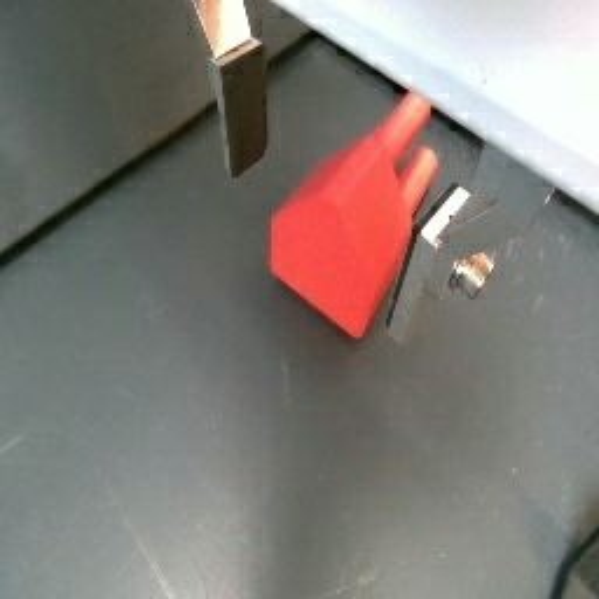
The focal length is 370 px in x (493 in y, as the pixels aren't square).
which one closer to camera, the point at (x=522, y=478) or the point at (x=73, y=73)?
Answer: The point at (x=522, y=478) is closest.
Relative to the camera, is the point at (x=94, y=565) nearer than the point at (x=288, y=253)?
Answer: Yep.
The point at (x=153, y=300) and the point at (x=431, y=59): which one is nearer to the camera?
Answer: It looks like the point at (x=431, y=59) is nearer.
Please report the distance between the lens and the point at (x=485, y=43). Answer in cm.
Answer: 6.1 centimeters or so.
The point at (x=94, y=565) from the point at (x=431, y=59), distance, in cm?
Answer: roughly 15.7 centimeters
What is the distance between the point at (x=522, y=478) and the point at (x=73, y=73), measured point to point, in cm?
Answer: About 25.9 centimeters apart.
